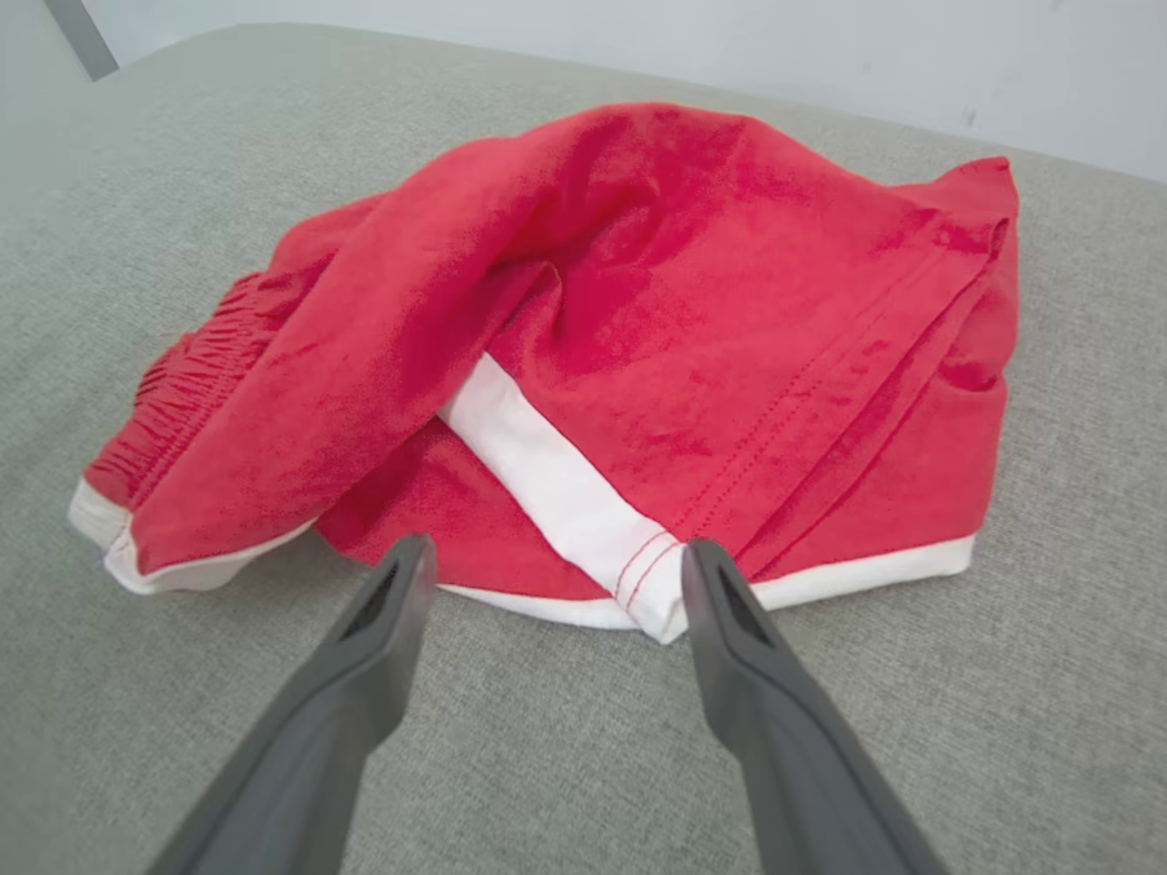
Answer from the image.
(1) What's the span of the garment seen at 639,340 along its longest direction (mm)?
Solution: Estimated 205 mm.
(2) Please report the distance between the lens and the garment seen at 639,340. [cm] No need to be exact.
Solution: About 18 cm from the camera.
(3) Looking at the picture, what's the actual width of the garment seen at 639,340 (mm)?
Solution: I'd put it at 133 mm.
